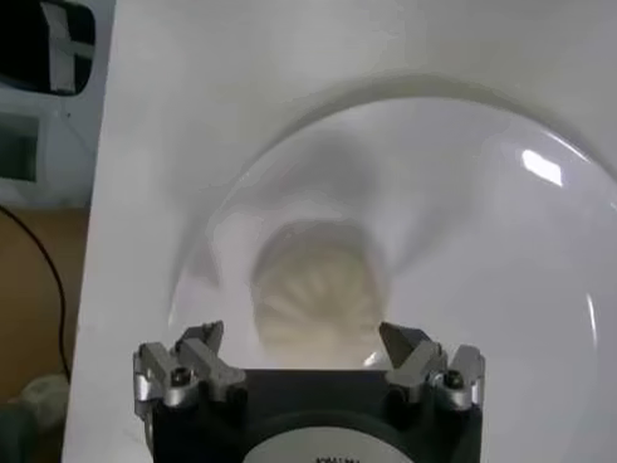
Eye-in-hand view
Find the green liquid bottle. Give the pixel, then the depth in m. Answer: I can't tell, because I don't see any green liquid bottle.
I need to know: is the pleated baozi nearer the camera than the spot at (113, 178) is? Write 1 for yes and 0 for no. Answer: 1
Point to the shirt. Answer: The camera can't see the shirt from here.
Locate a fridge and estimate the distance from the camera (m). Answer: There isn't a fridge in this view.
